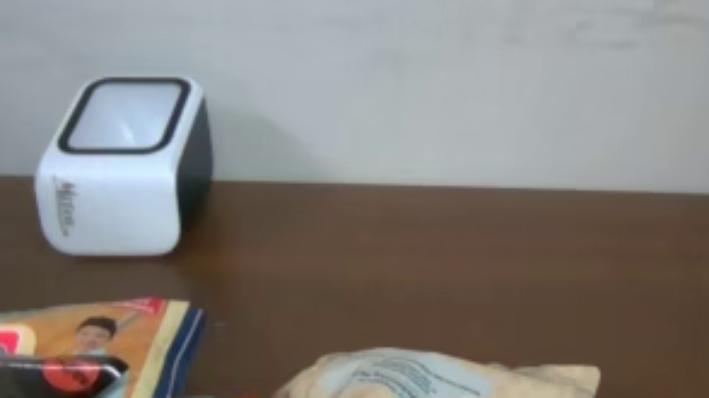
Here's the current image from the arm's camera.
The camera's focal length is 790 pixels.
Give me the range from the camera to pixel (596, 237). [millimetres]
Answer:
That's 536 mm.
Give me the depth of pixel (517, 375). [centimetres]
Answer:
Roughly 34.7 cm from the viewpoint.
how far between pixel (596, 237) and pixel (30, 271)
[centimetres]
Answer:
About 37.5 cm, straight-line.
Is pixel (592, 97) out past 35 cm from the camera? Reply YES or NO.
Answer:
YES
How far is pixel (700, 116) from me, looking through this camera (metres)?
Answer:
0.572 m.
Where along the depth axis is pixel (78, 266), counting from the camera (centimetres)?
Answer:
It's 53.9 cm away.
